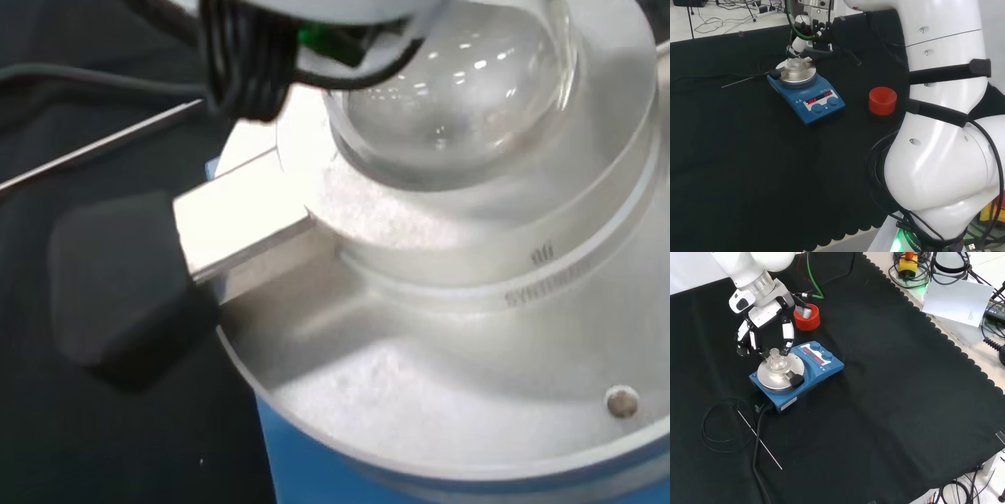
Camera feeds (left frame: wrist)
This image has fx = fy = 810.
Tell me how far into the scene the black knob near (x=123, y=285) sits, measured from the camera. Answer in cm. Just the number. 16.7
Looking at this photo, is the bulb near (x=455, y=84) or the point at (x=116, y=442) farther from where the picture was taken? point at (x=116, y=442)
Compute the depth of the metal block near (x=489, y=321) in camera coordinates. Answer in cm. Just the number. 16.2
Tell me the depth offset from the point at (x=624, y=130) to the point at (x=112, y=9). Answer in cm. Just the number. 28.7
How far from the camera would you say the point at (x=442, y=280) is? Answer in cm. Just the number. 15.7
What's the depth of the point at (x=503, y=237) in this frame? Answer in cm. Just the number. 14.5
